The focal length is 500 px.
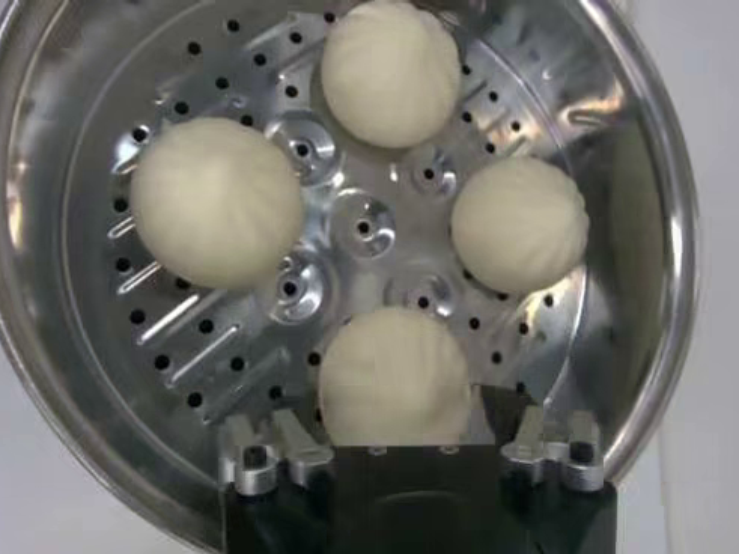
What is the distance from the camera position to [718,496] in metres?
0.431

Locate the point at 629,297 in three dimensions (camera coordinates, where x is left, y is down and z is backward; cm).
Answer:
(-13.6, 1.1, -25.5)

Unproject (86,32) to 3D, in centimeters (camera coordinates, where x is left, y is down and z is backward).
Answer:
(11.8, -10.2, -20.9)

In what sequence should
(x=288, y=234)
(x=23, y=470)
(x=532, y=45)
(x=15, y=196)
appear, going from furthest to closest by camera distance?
(x=23, y=470) → (x=532, y=45) → (x=288, y=234) → (x=15, y=196)

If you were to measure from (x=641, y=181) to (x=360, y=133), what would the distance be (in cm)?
14.8

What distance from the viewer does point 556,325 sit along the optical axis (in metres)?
0.276

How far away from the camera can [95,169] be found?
0.229 m

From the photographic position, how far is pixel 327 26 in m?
0.280

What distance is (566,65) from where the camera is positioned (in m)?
0.274

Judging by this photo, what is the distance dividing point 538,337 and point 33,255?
0.242m

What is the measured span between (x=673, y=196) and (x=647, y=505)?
1.108ft

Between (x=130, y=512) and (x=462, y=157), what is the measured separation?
0.326 metres

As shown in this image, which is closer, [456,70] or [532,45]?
[456,70]

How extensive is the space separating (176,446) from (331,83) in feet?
0.608

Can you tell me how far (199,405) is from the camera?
0.231m

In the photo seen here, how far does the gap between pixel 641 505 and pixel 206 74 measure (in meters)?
0.494

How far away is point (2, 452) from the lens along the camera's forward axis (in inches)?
13.03

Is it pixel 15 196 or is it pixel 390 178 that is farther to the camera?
pixel 390 178

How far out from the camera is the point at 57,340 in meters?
0.188

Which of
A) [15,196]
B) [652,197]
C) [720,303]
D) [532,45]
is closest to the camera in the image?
[15,196]

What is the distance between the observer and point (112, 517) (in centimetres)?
34.0

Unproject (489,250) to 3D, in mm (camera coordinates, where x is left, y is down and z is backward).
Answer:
(-60, -13, -247)
